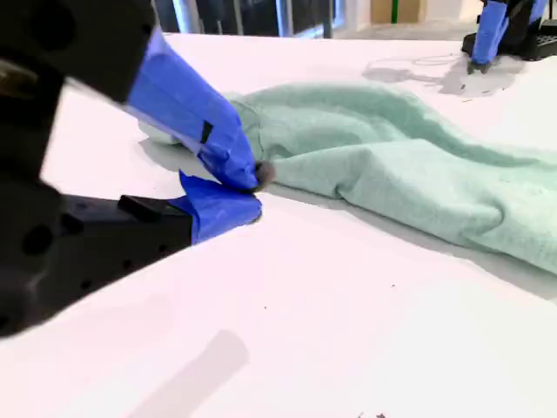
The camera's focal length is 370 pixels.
Input: Please tell me the depth of the point at [140, 178] as seen from the camera.
Output: Roughly 0.250 m.
Input: Is the point at [284, 205] nearer to the point the photo was taken from than the point at [345, 339]? Reply YES or NO.
Output: NO.
Input: Depth estimate for the point at [293, 279], please.
Output: Roughly 0.163 m.
